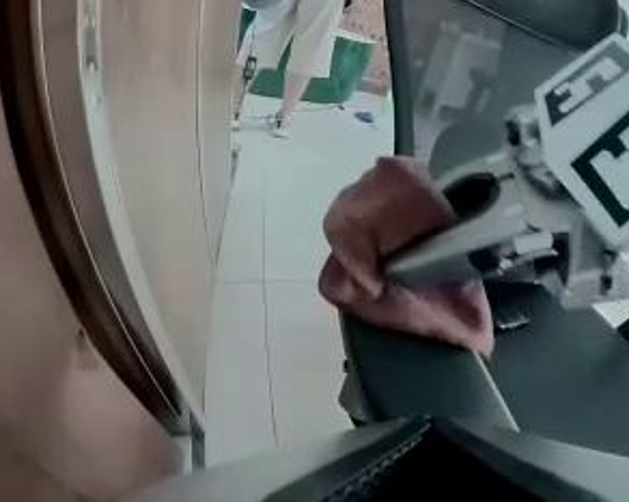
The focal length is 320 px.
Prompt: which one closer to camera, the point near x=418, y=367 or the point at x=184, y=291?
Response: the point near x=418, y=367

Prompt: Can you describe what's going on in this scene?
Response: A metal gripper with black-and-white markers is holding a reddish cloth against a dark surface that looks like part of a chair. To the left is a brown wooden panel or door, with a pale tiled floor beside it. In the background, someone in light-colored bottoms stands near something green.

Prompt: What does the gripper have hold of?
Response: The gripper is holding a crumpled reddish cloth.

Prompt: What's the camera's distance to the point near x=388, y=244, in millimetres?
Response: about 201 mm

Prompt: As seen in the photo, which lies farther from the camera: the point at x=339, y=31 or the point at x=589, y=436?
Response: the point at x=339, y=31

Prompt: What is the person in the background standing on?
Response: The person is standing on the pale tiled floor.

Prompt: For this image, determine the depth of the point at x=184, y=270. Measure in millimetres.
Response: about 534 mm

